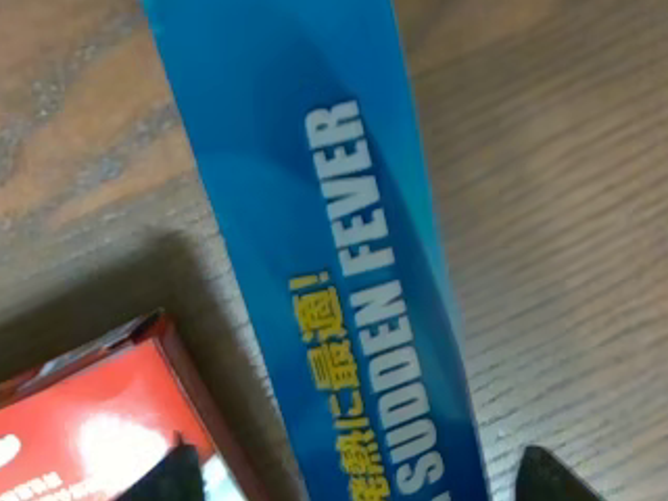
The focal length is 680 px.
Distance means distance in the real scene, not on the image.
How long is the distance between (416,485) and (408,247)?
2.9 centimetres

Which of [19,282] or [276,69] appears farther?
[19,282]

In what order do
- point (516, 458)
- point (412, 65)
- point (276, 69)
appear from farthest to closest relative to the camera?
point (516, 458)
point (412, 65)
point (276, 69)

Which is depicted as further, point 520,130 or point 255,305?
point 520,130

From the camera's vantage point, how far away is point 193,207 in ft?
0.58

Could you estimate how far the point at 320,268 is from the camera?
2.90 inches

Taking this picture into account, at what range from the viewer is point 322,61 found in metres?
0.07

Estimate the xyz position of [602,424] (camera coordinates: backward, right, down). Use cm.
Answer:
(-19.1, 7.7, 5.0)

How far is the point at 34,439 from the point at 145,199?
6.3cm

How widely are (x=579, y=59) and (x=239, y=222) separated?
0.420 feet

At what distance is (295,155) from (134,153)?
11.4 centimetres

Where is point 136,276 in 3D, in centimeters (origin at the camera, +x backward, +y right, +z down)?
(-18.1, -5.2, 0.7)

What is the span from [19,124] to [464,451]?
0.469 ft

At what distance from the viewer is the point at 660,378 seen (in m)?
0.19

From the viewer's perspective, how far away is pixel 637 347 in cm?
18.5

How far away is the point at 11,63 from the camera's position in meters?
0.17

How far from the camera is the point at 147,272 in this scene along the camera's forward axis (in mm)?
180

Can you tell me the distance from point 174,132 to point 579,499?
132mm

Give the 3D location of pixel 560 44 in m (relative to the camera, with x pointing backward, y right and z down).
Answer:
(-0.167, 0.057, -0.052)

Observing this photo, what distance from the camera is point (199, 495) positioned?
3.56 inches

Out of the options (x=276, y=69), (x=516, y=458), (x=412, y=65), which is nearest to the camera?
(x=276, y=69)

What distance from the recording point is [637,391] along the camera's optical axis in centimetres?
18.8
